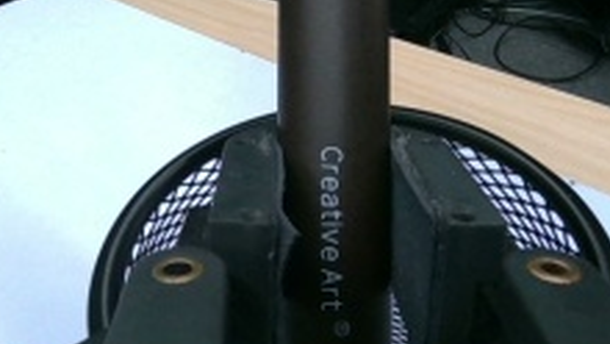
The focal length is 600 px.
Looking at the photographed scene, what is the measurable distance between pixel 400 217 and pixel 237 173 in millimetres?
25

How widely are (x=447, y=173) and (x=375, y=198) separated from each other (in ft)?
0.035

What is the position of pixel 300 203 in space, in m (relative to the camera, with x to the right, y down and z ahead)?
(-0.001, 0.005, 0.087)

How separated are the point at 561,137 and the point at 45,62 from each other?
0.303m

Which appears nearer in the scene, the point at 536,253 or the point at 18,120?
the point at 536,253

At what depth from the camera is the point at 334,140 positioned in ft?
0.271

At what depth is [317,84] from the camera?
0.268 ft

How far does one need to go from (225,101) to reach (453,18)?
5.142 feet

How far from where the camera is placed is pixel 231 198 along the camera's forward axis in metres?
0.077

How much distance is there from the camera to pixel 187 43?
38.1 centimetres

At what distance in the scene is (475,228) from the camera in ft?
0.244

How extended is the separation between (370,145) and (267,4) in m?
0.403

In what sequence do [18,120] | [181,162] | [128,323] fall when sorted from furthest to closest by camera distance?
1. [18,120]
2. [181,162]
3. [128,323]

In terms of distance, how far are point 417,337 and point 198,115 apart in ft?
0.814

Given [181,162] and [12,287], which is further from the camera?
[12,287]

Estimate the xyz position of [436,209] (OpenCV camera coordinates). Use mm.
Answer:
(17, 5, 77)

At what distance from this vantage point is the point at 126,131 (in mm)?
307

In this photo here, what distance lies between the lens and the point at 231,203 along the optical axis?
76mm

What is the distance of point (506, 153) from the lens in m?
0.124

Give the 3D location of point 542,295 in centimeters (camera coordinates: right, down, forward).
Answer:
(2.6, 1.3, 6.8)

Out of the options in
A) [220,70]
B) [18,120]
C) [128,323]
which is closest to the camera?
[128,323]

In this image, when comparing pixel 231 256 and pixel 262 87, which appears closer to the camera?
pixel 231 256

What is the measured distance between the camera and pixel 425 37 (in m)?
1.639
